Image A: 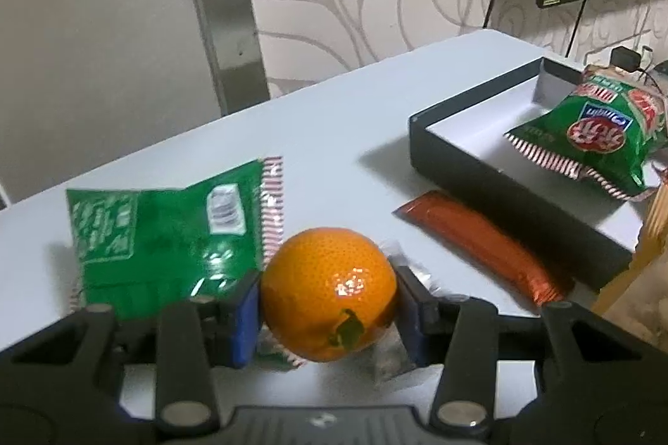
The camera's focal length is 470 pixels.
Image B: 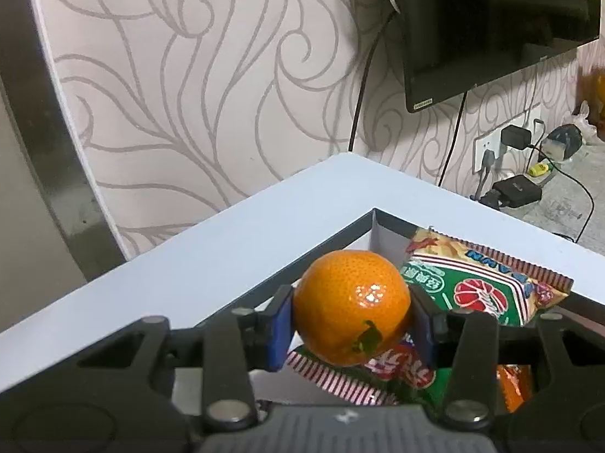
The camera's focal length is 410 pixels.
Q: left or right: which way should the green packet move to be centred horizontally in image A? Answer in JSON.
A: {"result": "right"}
